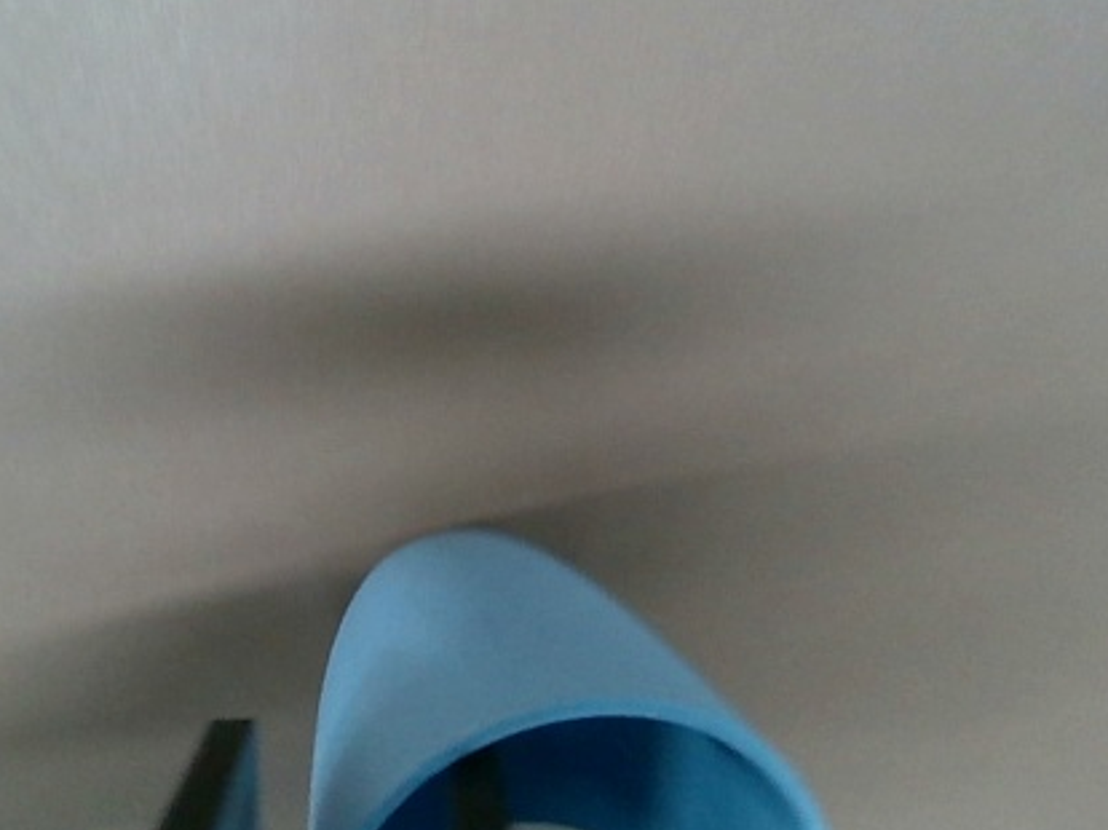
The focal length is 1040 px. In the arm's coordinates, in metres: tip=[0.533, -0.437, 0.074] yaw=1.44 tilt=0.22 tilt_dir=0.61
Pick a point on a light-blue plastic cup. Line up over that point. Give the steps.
Light-blue plastic cup: pixel (477, 643)
Spot straight below the gripper: (347, 781)
Offset right in the picture ≈ 0.025 m
Offset up in the picture ≈ 0.010 m
Picture right, in the arm's axes = (cos(yaw), sin(yaw)) = (cos(1.44), sin(1.44)) = (0.130, 0.991)
Picture up, in the arm's axes = (-sin(yaw), cos(yaw)) = (-0.991, 0.130)
Move = offset right × picture right + offset up × picture up = 0.025 × (0.130, 0.991) + 0.010 × (-0.991, 0.130) = (-0.007, 0.026) m
Goal = tip + move = (0.533, -0.437) + (-0.007, 0.026) = (0.526, -0.411) m
Distance to move = √((-0.007)² + 0.026²) = 0.027 m
Lined up before moving (within 0.02 m)? 0.027 ≥ 0.02, so no
